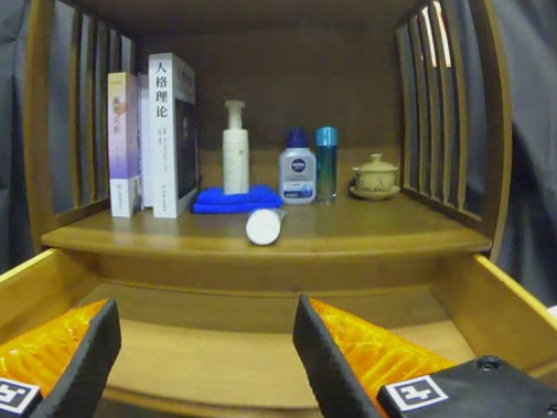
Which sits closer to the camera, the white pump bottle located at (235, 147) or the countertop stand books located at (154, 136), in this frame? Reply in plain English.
The nearer one is the countertop stand books.
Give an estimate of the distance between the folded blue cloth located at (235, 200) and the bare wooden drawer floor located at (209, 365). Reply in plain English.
The distance is about 0.294 m.
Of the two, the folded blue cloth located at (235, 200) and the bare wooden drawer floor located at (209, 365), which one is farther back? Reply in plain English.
the folded blue cloth
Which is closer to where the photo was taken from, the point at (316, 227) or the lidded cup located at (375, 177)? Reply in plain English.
The point at (316, 227), it seems.
